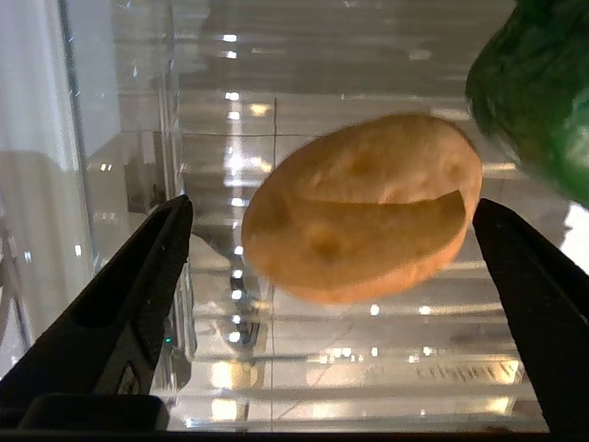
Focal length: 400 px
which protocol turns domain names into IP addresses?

DNS

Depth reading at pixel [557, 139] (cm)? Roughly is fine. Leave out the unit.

11

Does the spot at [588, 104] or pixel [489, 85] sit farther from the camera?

pixel [489, 85]

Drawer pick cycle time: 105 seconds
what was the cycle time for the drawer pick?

The drawer pick cycle time was 105 seconds.

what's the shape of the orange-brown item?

It's a rounded, elongated oval.

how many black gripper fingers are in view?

Two gripper fingers

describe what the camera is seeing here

A black gripper is positioned over an orange-brown item in a clear, ridged drawer, with a shiny green object at the upper right.

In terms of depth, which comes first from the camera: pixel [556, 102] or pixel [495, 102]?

pixel [556, 102]

